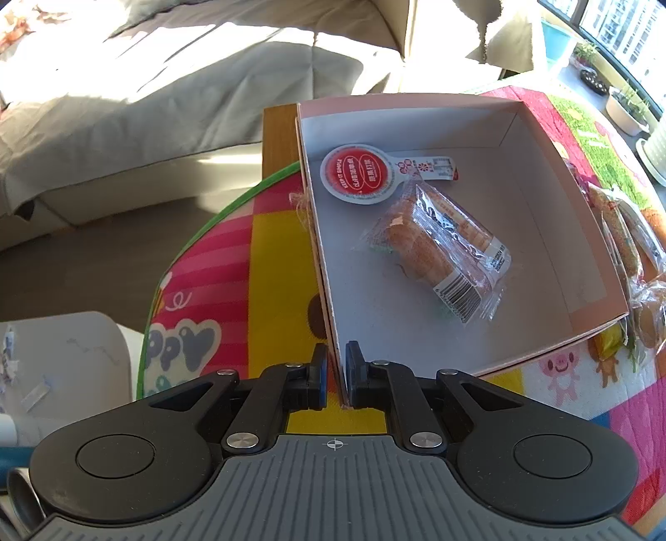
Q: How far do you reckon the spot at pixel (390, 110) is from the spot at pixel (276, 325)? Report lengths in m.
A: approx. 0.172 m
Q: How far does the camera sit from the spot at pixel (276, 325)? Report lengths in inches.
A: approx. 8.2 in
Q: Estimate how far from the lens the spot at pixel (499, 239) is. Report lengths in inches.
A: approx. 8.2 in
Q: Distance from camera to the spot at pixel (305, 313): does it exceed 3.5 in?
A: yep
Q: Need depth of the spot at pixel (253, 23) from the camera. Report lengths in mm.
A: approx. 520 mm
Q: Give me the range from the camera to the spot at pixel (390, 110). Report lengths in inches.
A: approx. 7.8 in
